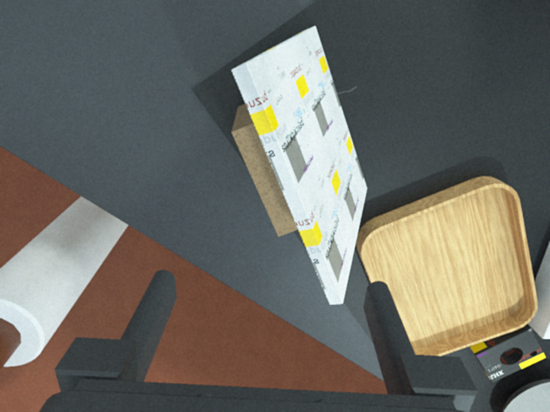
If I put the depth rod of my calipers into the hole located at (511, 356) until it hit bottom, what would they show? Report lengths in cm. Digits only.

1.2

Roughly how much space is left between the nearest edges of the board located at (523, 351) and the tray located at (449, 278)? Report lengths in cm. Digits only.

1.6

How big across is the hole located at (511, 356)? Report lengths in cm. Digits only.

2.7

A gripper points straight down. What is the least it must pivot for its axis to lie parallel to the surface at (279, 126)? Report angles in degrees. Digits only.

21

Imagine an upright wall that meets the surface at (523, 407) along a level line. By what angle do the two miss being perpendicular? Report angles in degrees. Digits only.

0

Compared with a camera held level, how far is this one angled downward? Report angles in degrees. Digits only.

66

